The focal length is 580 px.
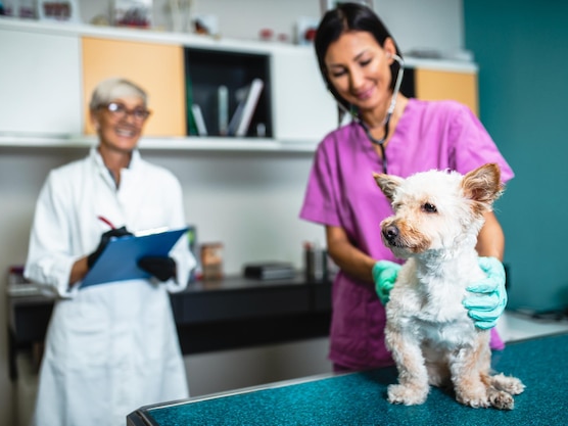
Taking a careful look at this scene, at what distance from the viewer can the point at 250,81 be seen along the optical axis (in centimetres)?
308

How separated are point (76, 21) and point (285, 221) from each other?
4.91ft

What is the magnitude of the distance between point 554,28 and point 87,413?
2685mm

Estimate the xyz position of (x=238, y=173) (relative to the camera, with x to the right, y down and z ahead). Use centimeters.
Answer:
(-25, -22, 321)

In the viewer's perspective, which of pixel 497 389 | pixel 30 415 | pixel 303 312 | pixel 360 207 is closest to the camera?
pixel 497 389

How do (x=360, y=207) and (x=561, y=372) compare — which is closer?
(x=561, y=372)

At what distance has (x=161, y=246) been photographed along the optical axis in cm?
184

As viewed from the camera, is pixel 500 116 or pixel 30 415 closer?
pixel 30 415

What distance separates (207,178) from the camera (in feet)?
10.3

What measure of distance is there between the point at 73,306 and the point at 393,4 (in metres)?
2.64

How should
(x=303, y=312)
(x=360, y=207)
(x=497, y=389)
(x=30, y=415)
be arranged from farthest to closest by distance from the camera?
(x=303, y=312)
(x=30, y=415)
(x=360, y=207)
(x=497, y=389)

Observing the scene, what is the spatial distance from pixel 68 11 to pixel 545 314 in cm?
266

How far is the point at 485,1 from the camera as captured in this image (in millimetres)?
3385

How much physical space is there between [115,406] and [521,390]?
4.36 ft

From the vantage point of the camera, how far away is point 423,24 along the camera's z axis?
3.61 m

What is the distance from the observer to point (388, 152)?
54.8 inches

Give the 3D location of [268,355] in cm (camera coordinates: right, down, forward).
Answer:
(-8, 76, 310)

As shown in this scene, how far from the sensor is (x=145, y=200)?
6.69 ft

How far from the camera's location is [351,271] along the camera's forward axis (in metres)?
1.38

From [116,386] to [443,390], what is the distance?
1.20 meters

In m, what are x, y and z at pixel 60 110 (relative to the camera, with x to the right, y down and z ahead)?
(-0.97, -0.45, 2.51)

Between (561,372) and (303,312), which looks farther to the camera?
(303,312)

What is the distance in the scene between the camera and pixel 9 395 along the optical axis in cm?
276
